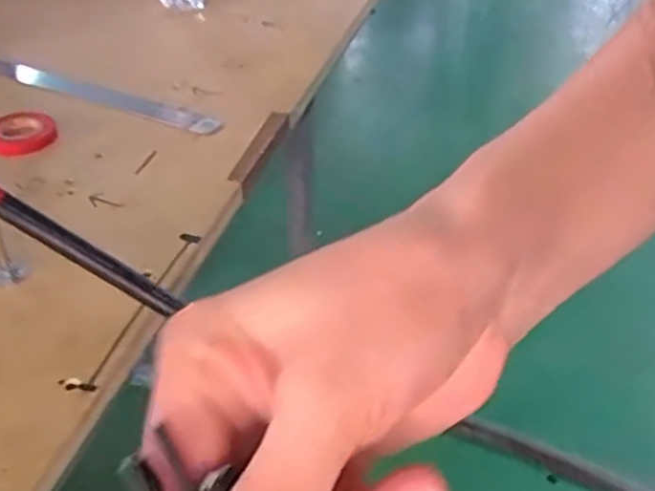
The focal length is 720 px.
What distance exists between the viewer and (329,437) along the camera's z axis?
0.547 feet

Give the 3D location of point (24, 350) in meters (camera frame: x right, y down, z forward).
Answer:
(-0.174, 0.060, 0.414)

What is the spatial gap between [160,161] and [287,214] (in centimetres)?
28.3

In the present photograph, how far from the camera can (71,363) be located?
1.330ft

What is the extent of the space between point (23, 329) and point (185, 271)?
0.359ft

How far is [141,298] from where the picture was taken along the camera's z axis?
42.2 centimetres

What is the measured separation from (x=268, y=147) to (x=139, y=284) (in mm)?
224

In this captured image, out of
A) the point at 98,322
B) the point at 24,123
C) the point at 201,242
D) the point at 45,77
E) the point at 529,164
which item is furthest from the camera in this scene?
the point at 45,77

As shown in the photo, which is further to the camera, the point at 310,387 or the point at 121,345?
the point at 121,345

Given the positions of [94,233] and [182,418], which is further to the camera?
[94,233]

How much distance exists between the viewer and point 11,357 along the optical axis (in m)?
0.409

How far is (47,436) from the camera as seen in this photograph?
367 millimetres

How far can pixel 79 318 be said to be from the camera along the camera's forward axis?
0.430 m

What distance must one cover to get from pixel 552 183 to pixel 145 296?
10.73 inches

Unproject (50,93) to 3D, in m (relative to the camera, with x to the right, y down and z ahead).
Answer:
(-0.264, -0.145, 0.686)

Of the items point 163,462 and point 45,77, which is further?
point 45,77

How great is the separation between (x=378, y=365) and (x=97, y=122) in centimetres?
52.8

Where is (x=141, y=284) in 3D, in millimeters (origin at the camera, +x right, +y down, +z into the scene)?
(-107, 22, 417)

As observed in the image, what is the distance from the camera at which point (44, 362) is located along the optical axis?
0.406 metres

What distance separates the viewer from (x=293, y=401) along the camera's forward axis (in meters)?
0.167

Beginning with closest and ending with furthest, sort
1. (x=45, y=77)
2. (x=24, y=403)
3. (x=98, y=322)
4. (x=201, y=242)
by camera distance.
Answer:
(x=24, y=403) → (x=98, y=322) → (x=201, y=242) → (x=45, y=77)

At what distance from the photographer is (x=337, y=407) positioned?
167 millimetres

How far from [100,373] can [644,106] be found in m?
0.304
